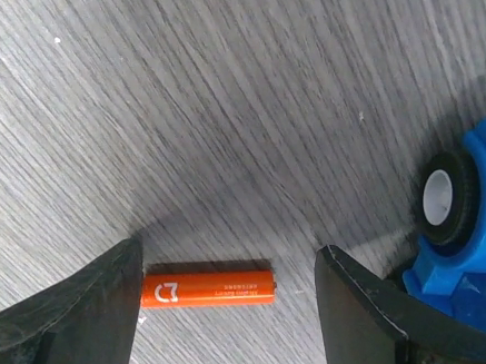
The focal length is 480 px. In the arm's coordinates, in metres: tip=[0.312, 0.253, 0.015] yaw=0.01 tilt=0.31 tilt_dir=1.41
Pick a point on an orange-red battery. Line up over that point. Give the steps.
Orange-red battery: at (246, 286)
Spot straight below the gripper: (227, 243)
Error right in the picture ≈ 0.006 m
Error up in the picture ≈ -0.014 m
Picture right, in the arm's axes = (cos(yaw), sin(yaw)) = (cos(0.01), sin(0.01)) = (1.000, 0.010)
Picture up, in the arm's axes = (-sin(yaw), cos(yaw)) = (-0.010, 1.000)
Move = error right * picture right + error up * picture up = 0.006 * (1.000, 0.010) + (-0.014) * (-0.010, 1.000) = (0.006, -0.014) m
Goal = tip + move = (0.312, 0.253) + (0.006, -0.014) = (0.318, 0.239) m
Distance to move = sqrt(0.006^2 + (-0.014)^2) = 0.015 m
Lined up before moving (within 0.02 m)? 0.015 < 0.02, so yes
